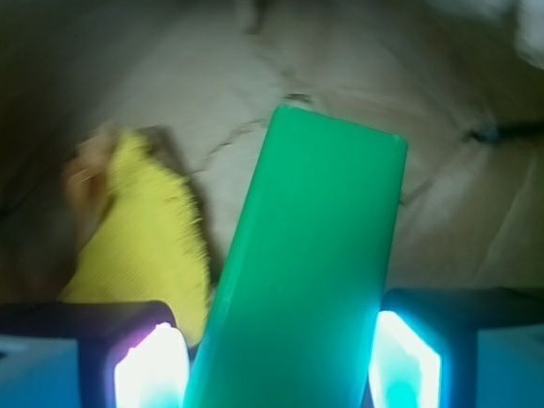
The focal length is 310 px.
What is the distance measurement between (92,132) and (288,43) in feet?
0.422

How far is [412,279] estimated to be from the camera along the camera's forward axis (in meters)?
0.166

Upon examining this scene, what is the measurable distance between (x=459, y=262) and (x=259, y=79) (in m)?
0.148

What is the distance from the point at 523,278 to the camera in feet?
0.521

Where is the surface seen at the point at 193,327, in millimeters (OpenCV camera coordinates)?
(-40, 62, 153)

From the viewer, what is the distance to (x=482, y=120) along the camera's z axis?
0.163 meters

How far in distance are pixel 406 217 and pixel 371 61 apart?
87 mm

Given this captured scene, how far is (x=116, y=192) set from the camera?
165 mm

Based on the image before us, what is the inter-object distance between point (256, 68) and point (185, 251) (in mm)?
109

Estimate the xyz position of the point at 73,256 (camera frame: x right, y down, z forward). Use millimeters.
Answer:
(-124, 33, 186)

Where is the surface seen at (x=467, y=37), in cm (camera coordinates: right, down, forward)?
(10.6, -9.0, 16.3)

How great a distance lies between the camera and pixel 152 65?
7.18 inches

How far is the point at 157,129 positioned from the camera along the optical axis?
183 mm

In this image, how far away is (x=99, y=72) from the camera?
18.2cm

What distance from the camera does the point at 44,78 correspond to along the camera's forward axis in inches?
7.45

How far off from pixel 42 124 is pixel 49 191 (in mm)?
44

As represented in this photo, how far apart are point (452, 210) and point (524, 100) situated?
7.3 cm

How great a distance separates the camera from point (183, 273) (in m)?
0.157
